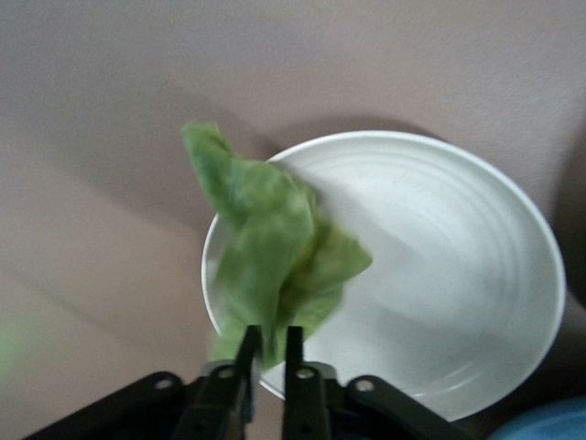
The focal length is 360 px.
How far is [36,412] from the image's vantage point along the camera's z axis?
362 mm

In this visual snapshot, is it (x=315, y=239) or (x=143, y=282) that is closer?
(x=315, y=239)

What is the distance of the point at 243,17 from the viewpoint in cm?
17.9

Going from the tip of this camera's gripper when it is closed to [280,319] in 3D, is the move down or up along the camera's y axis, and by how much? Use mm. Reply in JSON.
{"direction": "up", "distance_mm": 19}

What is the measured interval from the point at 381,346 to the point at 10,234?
28.9cm

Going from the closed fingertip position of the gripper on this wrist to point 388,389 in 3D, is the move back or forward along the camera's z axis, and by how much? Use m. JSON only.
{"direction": "back", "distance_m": 0.055}

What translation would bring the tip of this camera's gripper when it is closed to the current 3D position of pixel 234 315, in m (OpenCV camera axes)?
(-0.018, -0.019, 0.002)

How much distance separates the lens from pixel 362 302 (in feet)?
0.733

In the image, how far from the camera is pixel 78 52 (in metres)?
0.204

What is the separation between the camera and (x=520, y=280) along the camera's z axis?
0.186 meters

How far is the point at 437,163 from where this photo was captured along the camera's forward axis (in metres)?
0.172

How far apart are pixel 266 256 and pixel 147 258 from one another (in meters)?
0.140

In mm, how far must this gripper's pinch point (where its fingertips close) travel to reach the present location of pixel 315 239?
59

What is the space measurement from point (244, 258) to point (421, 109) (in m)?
0.115

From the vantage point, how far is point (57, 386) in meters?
0.338

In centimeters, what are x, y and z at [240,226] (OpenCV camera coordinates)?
(-2.5, 0.1, 15.7)

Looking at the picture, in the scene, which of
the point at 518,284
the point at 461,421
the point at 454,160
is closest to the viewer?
the point at 454,160

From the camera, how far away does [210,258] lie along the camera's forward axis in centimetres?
20.8

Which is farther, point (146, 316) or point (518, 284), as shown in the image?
point (146, 316)

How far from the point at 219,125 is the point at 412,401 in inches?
6.61

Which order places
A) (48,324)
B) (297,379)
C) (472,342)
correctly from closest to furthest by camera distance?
1. (297,379)
2. (472,342)
3. (48,324)

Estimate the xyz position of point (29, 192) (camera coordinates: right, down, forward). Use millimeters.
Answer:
(-191, -23, 252)

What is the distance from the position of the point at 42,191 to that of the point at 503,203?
291 millimetres

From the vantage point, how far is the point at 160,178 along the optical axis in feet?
0.741

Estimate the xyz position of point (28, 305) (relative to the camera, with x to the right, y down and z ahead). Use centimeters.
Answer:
(-22.9, 7.0, 30.1)

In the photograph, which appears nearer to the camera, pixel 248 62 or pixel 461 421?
pixel 248 62
